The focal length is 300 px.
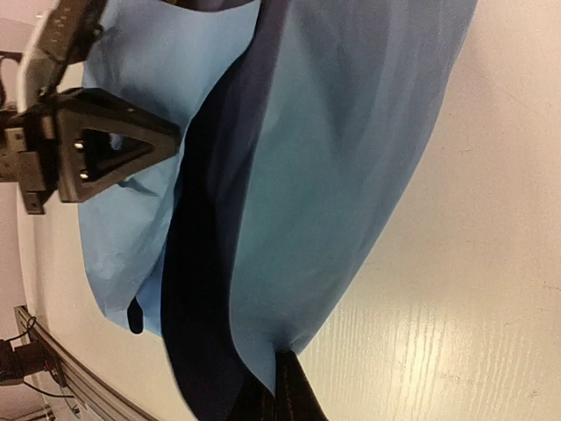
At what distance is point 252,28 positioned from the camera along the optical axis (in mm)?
162

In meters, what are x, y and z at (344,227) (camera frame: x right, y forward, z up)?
(0.037, 0.156, -0.009)

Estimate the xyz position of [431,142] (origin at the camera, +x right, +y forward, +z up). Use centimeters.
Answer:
(7.9, 13.5, 3.4)

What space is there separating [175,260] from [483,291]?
0.638 ft

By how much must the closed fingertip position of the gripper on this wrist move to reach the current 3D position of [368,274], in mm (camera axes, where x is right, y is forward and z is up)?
(48, 61, 17)

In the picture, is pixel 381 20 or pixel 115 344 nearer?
pixel 381 20

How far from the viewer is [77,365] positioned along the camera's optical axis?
1.234 feet

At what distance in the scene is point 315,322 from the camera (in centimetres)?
16.6

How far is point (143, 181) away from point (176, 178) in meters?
0.032

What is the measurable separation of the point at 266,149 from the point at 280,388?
0.403 ft

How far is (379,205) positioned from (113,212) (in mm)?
208

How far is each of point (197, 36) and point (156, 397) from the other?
0.340m

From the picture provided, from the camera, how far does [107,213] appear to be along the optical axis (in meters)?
0.237

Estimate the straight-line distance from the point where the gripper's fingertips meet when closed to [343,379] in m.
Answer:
0.095

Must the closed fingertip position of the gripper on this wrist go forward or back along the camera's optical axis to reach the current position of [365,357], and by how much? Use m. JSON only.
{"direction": "forward", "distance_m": 0.062}

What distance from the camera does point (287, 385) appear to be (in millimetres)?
71

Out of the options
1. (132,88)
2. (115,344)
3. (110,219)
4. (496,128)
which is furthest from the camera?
(115,344)

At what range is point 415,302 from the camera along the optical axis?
141mm

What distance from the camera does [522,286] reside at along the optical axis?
0.112 m

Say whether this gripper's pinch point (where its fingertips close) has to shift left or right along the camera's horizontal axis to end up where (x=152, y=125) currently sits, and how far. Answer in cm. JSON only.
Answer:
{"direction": "left", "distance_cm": 8.2}

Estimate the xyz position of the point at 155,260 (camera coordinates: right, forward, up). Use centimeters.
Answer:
(-9.3, 22.2, -3.8)

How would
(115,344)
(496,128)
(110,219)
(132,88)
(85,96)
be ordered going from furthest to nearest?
(115,344) → (110,219) → (132,88) → (85,96) → (496,128)

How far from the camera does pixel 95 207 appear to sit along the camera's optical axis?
0.246 metres

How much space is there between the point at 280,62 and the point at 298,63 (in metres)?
0.010

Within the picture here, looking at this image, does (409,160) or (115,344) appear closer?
(409,160)

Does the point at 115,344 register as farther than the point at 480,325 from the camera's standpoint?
Yes

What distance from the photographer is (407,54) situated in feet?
0.435
